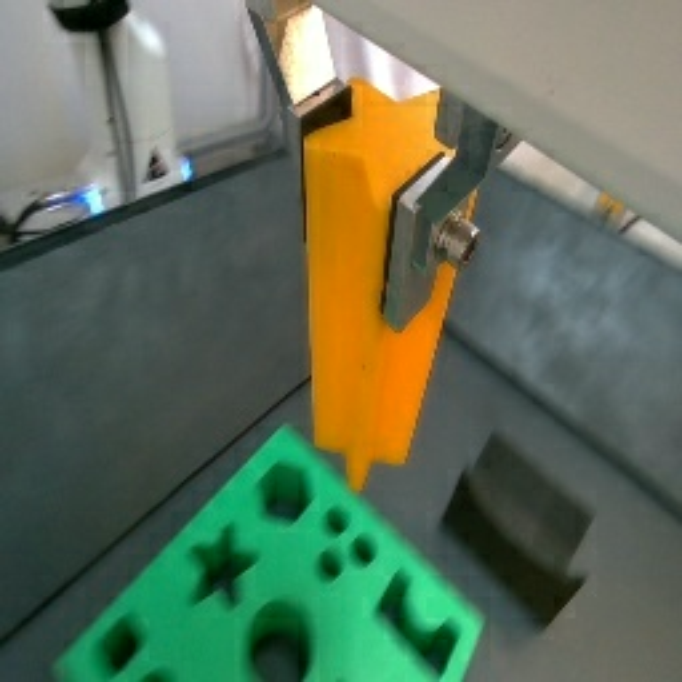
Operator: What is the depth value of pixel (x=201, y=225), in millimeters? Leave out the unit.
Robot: 465
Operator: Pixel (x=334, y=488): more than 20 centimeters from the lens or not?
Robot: Yes
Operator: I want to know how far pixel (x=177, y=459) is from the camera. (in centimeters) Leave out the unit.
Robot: 43.2
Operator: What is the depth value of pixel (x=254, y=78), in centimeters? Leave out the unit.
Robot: 107.2
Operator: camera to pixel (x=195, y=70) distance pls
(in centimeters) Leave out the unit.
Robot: 94.7
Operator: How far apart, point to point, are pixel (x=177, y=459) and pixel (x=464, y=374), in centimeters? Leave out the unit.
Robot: 38.9
